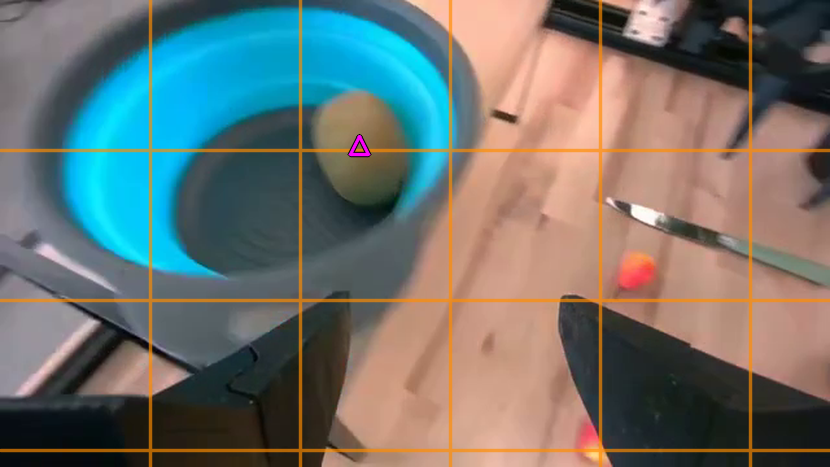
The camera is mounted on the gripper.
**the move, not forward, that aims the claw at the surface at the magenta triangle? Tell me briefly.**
Adjust 1.6 in to the left and 1.0 in up.

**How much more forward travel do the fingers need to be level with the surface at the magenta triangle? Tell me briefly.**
It's 5.0 in.

